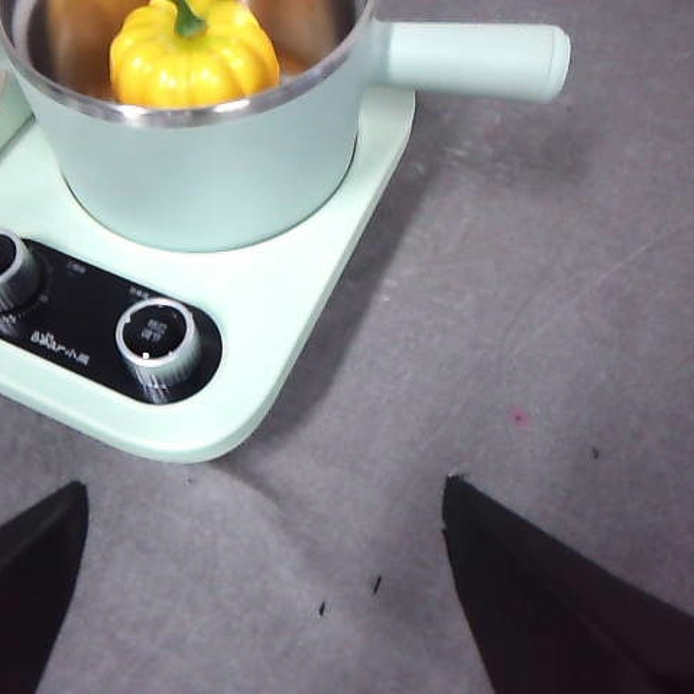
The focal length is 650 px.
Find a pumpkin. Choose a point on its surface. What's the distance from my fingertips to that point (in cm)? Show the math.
Where the fingertips would meet: pixel (268, 501), depth: about 12.3 cm
Pumpkin: pixel (191, 49), depth: about 30.0 cm
Forward = object depth - fingertip depth = 30.0 - 12.3 = 17.7 cm
Right of the fingertips: about -3.4 cm
Down from the fingertips: about -16.5 cm
Distance = sqrt(forward^2 + right^2 + down^2) = sqrt(17.7^2 + (-3.4)^2 + (-16.5)^2) = 24.4 cm
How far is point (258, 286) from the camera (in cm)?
29.8
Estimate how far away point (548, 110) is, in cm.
41.5
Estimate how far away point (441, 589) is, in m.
0.286
